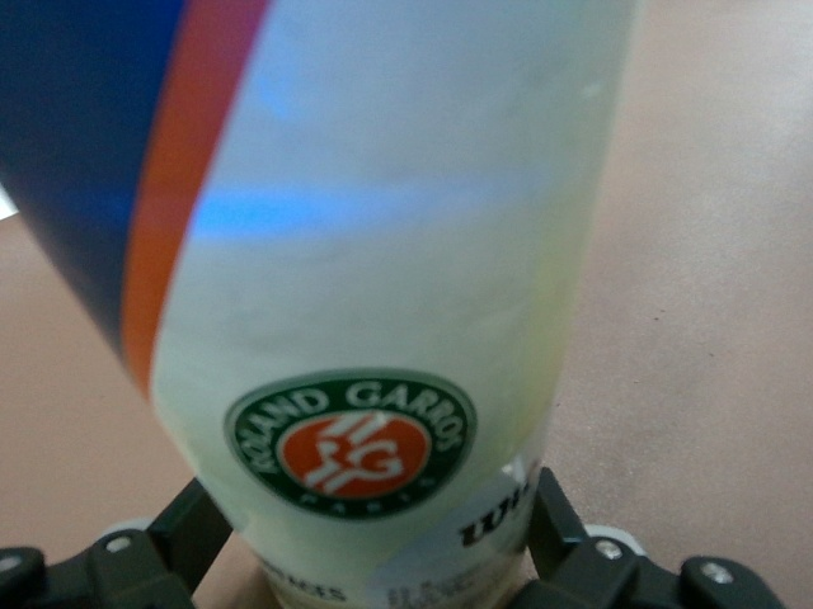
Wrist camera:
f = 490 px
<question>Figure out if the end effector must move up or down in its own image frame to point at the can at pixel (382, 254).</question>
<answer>up</answer>
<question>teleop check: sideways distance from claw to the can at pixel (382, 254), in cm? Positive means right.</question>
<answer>+0.7</answer>
